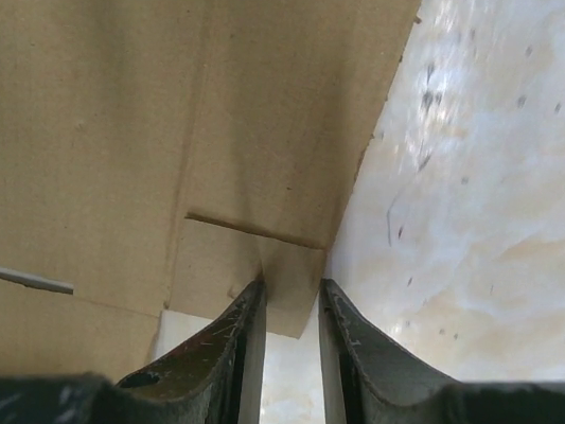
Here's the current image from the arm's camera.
What's the depth of pixel (160, 39) in this frame? about 119 millimetres
Now find how far pixel (425, 50) is from pixel (93, 356). about 151 millimetres
By how much does the camera's distance to pixel (93, 356) exceed its distance to pixel (492, 255)? about 29 millimetres
Pixel (207, 301) and pixel (492, 255): distance? about 94 millimetres
